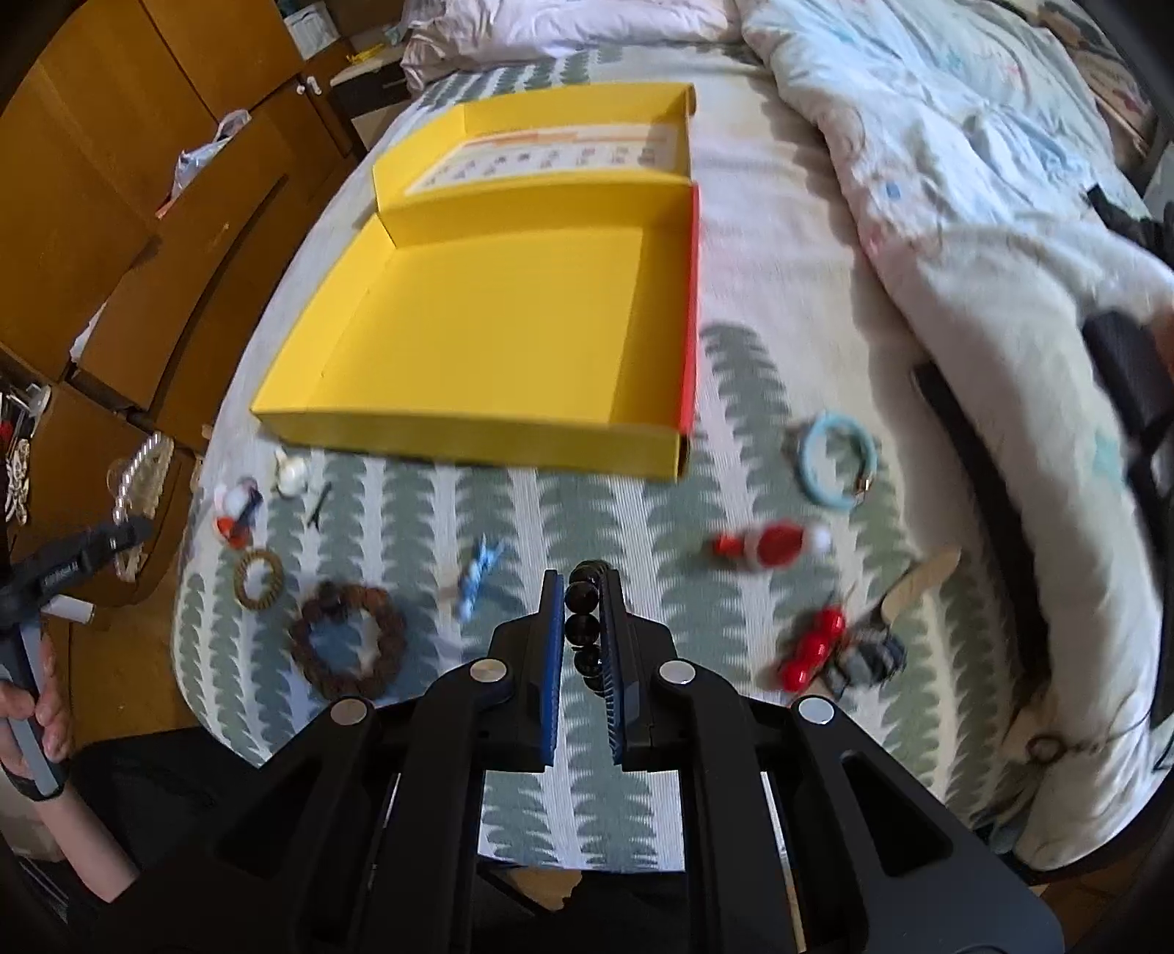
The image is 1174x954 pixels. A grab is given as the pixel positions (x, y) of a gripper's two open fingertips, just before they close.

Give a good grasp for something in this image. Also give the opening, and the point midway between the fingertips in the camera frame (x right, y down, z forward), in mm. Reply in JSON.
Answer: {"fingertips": [[769, 574], [791, 516]], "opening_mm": 35, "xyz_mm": [108, 39, 224]}

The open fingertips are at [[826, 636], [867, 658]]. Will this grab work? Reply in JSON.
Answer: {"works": false, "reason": "too_narrow"}

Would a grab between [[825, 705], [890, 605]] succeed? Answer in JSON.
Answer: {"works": true}

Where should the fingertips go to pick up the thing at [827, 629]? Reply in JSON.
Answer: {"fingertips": [[795, 612], [893, 679]]}

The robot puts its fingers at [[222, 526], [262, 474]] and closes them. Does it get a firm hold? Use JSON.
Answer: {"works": true}

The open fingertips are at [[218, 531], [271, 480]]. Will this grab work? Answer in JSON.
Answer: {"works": true}

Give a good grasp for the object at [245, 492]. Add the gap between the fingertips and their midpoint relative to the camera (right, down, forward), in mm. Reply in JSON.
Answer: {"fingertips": [[229, 479], [242, 557]], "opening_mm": 85, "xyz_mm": [-305, 40, 317]}

